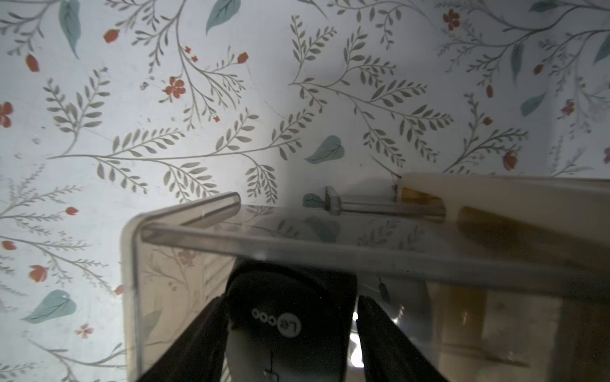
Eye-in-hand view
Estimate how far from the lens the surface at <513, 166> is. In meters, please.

0.197 meters.

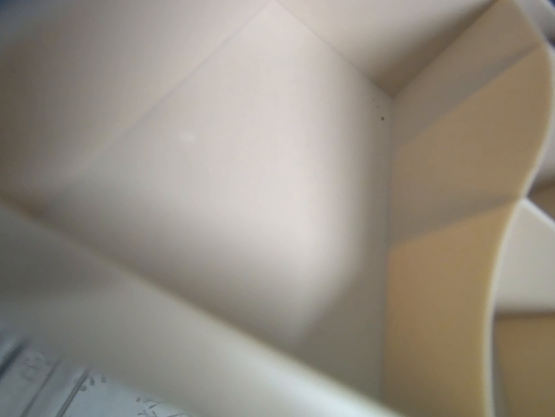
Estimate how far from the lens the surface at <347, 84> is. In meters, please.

0.114 meters.

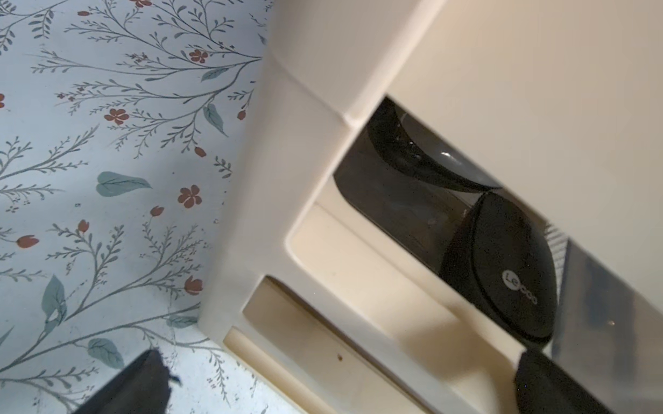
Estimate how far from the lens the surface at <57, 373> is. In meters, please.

0.204 meters.

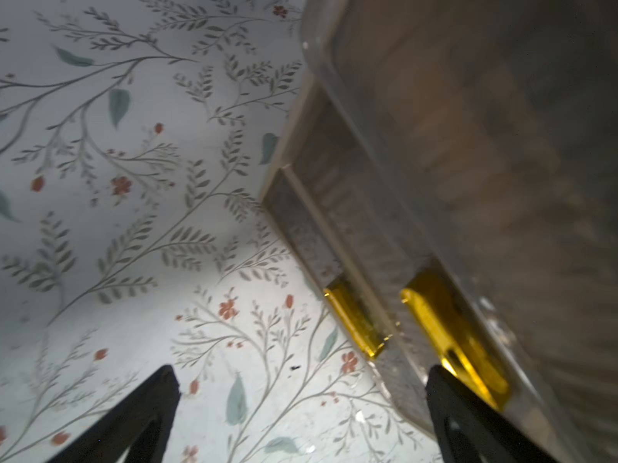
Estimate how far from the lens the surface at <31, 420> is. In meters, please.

0.144 meters.

